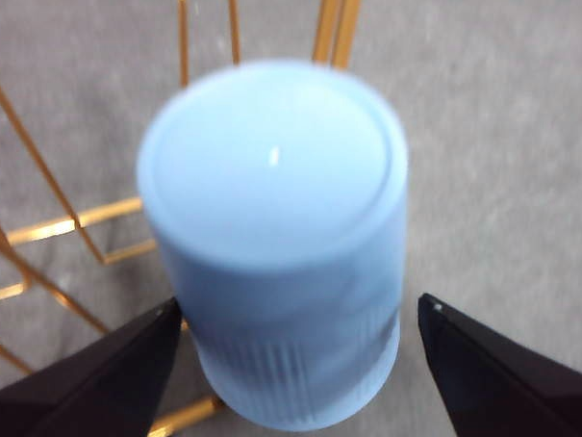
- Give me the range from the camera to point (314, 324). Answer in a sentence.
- The depth of point (314, 324) is 9.7 centimeters.
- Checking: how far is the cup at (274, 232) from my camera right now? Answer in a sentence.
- Seen from the camera, the cup at (274, 232) lies at a depth of 8.4 centimeters.
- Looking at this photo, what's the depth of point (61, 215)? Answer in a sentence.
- Along the camera's viewing axis, point (61, 215) is 25.5 centimeters out.
